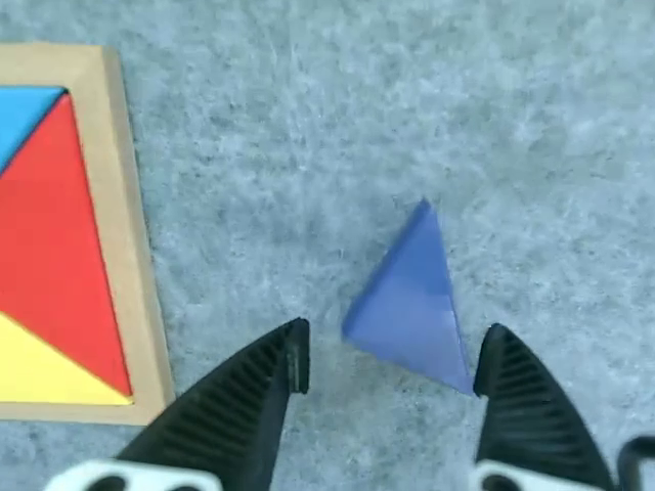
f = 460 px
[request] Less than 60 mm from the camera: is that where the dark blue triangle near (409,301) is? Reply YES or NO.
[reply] NO
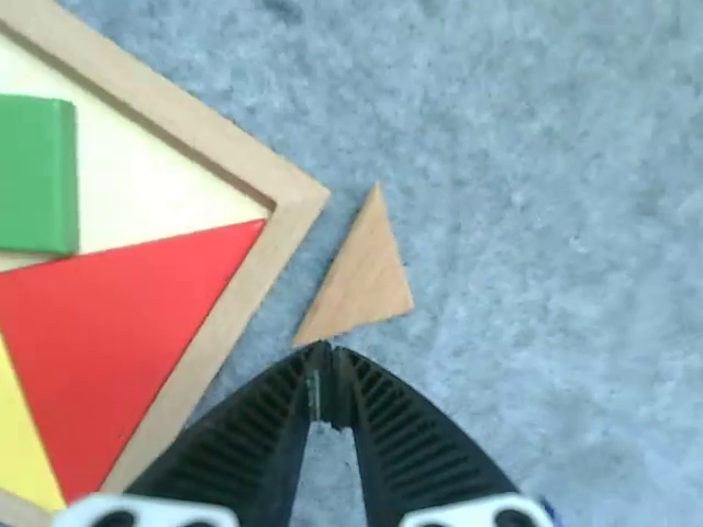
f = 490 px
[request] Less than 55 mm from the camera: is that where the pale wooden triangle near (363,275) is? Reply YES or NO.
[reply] NO
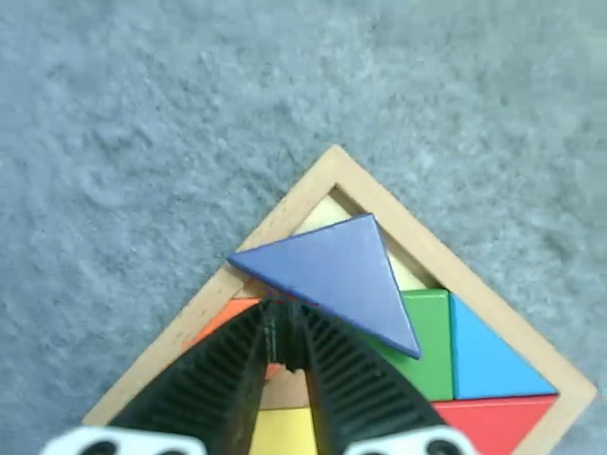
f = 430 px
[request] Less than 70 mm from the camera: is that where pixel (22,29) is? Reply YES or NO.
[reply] NO
